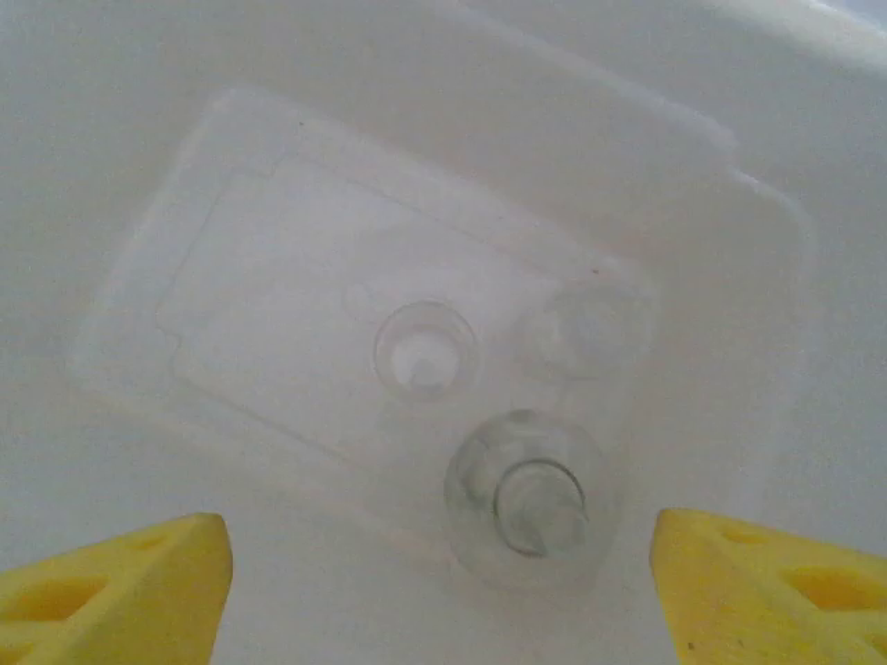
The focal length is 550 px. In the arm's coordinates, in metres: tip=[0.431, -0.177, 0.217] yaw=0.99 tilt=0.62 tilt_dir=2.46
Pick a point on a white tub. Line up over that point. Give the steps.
White tub: at (208, 158)
Going straight down, the gripper lands at: (412, 462)
Offset right in the picture ≈ -0.111 m
Offset up in the picture ≈ 0.166 m
Picture right, in the arm's axes = (cos(yaw), sin(yaw)) = (cos(0.99), sin(0.99)) = (0.549, 0.836)
Picture up, in the arm's axes = (-sin(yaw), cos(yaw)) = (-0.836, 0.549)
Move = offset right · picture right + offset up · picture up = -0.111 · (0.549, 0.836) + 0.166 · (-0.836, 0.549) = (-0.200, -0.002) m
Target = tip + move = (0.431, -0.177) + (-0.200, -0.002) = (0.231, -0.179) m
Distance to move = √((-0.200)² + (-0.002)²) = 0.200 m
Already lined up (within 0.02 m)? 0.200 ≥ 0.02, so no
